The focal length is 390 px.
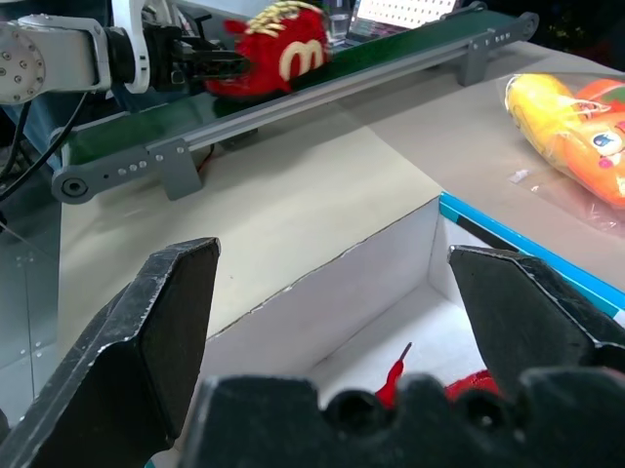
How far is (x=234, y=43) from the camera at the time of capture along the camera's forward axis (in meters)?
0.425

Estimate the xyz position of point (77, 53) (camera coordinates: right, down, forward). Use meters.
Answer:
(-0.203, -0.157, 0.335)

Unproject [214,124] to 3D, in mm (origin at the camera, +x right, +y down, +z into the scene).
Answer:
(-107, -122, 434)

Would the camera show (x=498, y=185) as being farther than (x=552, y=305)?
Yes

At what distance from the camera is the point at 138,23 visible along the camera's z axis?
0.355 meters

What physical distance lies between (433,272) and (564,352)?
272 mm

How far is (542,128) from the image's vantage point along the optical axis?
373 mm

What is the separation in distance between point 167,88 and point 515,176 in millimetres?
375

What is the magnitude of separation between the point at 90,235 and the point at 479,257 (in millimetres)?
379

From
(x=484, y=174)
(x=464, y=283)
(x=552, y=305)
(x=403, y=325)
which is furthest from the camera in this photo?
(x=484, y=174)

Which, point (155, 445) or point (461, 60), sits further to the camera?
point (461, 60)

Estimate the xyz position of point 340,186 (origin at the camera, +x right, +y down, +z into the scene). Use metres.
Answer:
(0.031, -0.045, 0.384)

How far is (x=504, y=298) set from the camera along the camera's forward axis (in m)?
0.080

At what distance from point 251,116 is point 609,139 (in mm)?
348

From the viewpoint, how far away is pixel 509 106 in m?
0.412

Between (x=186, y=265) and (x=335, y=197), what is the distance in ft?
0.980

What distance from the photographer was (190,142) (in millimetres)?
418

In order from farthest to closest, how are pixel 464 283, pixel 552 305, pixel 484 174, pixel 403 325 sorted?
pixel 484 174 → pixel 403 325 → pixel 464 283 → pixel 552 305

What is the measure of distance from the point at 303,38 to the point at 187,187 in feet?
0.708

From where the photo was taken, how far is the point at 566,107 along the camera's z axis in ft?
1.176

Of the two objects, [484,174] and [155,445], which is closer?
[155,445]

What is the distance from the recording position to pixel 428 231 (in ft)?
1.039

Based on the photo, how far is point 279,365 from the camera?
0.952ft
